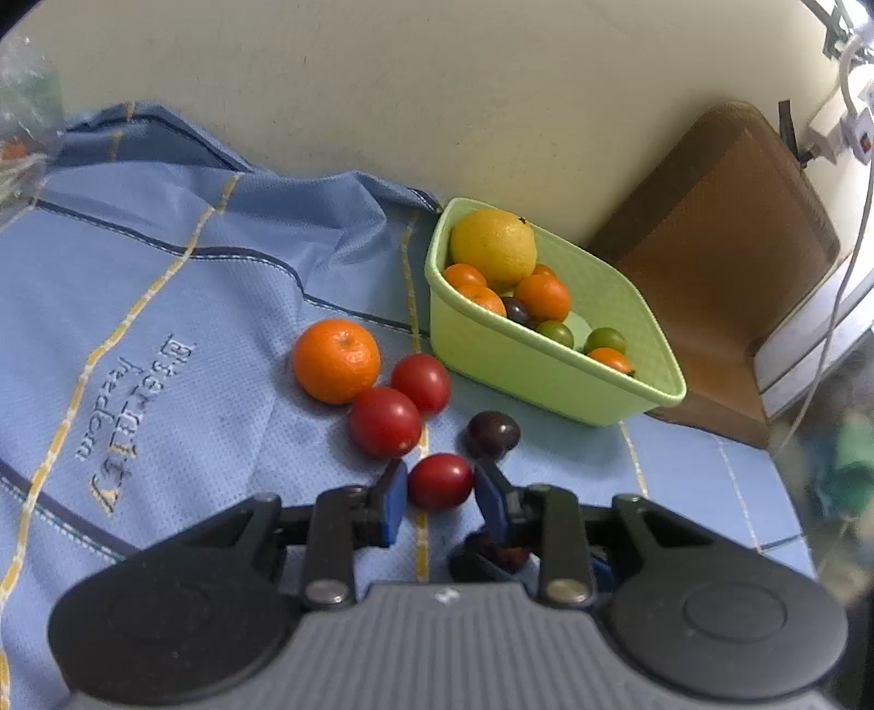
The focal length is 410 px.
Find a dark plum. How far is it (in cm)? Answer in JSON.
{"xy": [491, 433], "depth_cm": 18.5}
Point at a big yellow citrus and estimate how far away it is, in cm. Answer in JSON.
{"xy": [494, 249], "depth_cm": 26.0}
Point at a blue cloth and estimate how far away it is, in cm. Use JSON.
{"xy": [163, 305], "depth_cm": 16.3}
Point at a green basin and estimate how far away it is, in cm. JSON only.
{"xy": [546, 376], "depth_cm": 20.7}
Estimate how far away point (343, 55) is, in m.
0.201
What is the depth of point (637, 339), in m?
0.281
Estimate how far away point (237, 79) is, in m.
0.197
